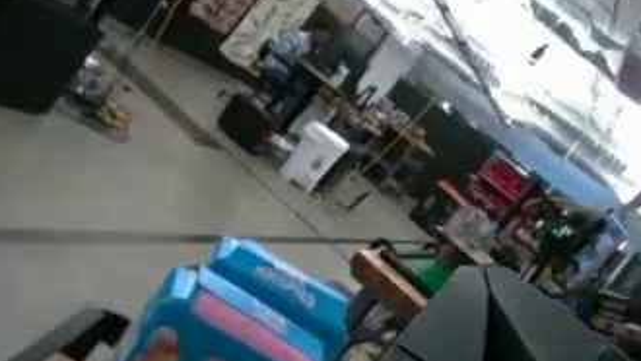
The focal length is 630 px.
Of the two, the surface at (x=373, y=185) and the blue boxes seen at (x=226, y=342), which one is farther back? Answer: From the camera's viewpoint, the farther of the surface at (x=373, y=185) and the blue boxes seen at (x=226, y=342) is the surface at (x=373, y=185).
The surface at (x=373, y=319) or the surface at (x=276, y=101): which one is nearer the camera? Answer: Of the surface at (x=373, y=319) and the surface at (x=276, y=101), the shallower in depth is the surface at (x=373, y=319).
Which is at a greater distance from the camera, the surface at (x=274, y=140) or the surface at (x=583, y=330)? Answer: Of the two, the surface at (x=274, y=140) and the surface at (x=583, y=330), the farther is the surface at (x=274, y=140).
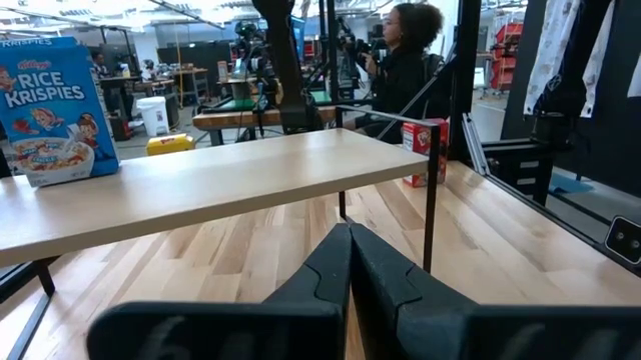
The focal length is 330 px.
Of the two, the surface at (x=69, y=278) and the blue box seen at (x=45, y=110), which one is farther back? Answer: From the camera's viewpoint, the farther of the surface at (x=69, y=278) and the blue box seen at (x=45, y=110) is the surface at (x=69, y=278).
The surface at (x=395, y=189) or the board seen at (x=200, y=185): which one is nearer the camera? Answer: Of the surface at (x=395, y=189) and the board seen at (x=200, y=185), the shallower in depth is the board seen at (x=200, y=185).
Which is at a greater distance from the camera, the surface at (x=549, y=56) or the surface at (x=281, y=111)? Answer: Of the two, the surface at (x=549, y=56) and the surface at (x=281, y=111), the farther is the surface at (x=549, y=56).
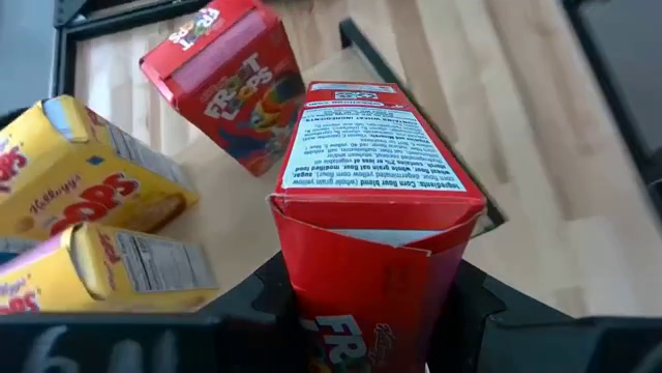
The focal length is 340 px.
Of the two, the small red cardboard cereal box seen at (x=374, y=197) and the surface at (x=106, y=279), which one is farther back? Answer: From the camera's viewpoint, the farther of the small red cardboard cereal box seen at (x=374, y=197) and the surface at (x=106, y=279) is the surface at (x=106, y=279).
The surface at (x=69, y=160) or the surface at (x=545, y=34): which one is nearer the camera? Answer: Of the surface at (x=69, y=160) and the surface at (x=545, y=34), the shallower in depth is the surface at (x=69, y=160).
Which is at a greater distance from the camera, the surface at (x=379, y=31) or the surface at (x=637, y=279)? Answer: Of the two, the surface at (x=379, y=31) and the surface at (x=637, y=279), the farther is the surface at (x=379, y=31).
